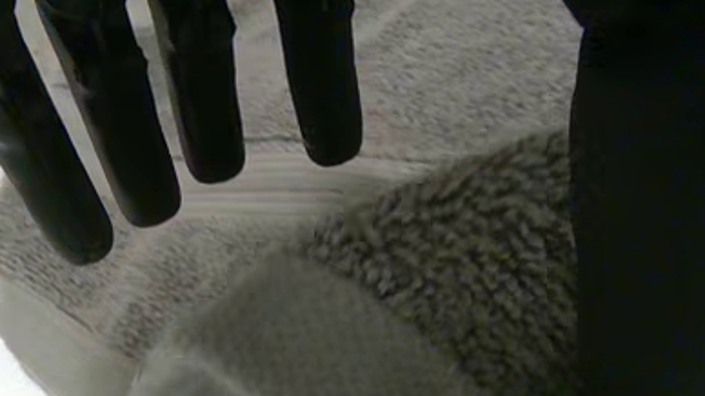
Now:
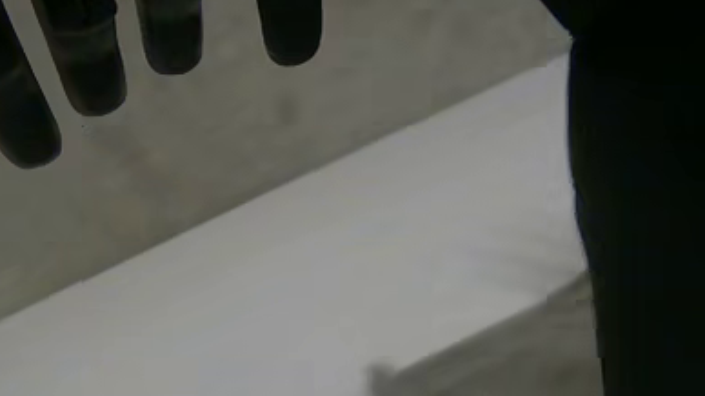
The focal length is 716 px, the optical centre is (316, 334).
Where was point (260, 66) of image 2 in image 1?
out of view
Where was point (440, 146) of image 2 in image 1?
out of view
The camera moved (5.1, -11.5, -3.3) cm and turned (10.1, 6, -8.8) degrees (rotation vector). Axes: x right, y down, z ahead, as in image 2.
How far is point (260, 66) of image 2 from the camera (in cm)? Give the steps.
Same point in image 1: out of view, so can't triangulate
Depth: about 72.8 cm
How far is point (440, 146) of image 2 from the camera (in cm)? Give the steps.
Same point in image 1: out of view, so can't triangulate
Depth: about 70.8 cm
